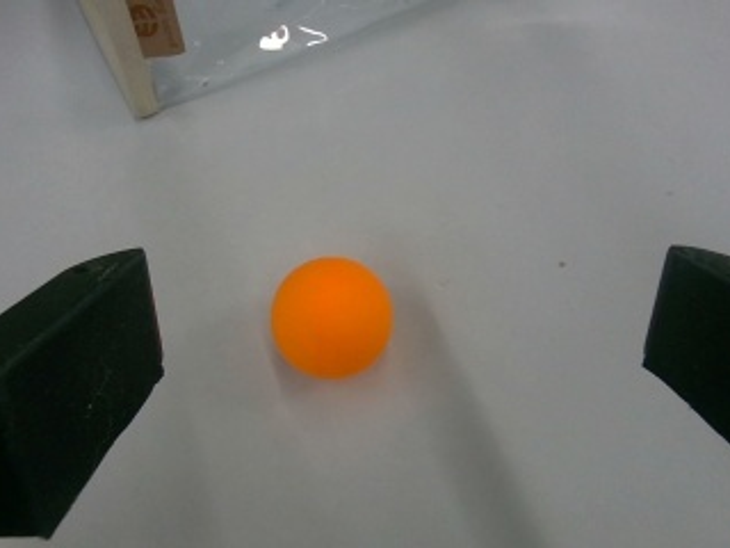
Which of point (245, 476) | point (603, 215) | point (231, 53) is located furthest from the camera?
point (231, 53)

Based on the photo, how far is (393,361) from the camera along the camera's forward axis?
0.586ft

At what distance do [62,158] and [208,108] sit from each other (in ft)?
0.22

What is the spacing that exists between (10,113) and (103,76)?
46 mm

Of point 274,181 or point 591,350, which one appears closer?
point 591,350

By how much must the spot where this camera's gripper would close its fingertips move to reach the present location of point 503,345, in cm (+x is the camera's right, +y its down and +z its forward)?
(4.1, 2.0, 6.7)

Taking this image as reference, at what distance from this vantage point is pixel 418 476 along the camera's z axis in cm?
16.2

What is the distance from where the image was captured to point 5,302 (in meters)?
0.19

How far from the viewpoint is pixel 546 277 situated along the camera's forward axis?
19.0 cm

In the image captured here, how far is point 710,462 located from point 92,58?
0.31 metres

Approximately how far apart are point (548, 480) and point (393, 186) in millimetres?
125

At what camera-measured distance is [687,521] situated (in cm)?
15.4

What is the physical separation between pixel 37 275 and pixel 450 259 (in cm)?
16.4

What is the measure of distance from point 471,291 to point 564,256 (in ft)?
0.13

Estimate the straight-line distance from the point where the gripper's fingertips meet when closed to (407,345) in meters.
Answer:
0.07

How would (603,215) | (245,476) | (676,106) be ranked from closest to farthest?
(245,476)
(603,215)
(676,106)

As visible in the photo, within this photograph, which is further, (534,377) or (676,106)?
(676,106)

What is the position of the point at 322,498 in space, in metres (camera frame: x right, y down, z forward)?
(-0.014, 0.073, 0.160)

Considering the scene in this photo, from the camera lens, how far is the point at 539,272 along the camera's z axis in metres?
0.19

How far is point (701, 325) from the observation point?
0.08 metres

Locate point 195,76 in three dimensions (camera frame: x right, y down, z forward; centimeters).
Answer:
(-8.2, -9.5, 23.8)

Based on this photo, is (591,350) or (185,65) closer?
(591,350)

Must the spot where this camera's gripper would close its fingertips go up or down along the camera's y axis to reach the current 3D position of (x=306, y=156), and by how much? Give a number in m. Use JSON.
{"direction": "up", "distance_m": 0.058}

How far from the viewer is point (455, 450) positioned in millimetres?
165

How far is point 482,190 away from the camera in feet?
0.68

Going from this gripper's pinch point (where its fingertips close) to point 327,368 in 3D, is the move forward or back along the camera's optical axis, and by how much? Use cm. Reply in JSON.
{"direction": "forward", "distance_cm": 4.4}

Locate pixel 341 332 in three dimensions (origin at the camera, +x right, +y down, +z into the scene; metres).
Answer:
(-0.007, 0.018, 0.151)
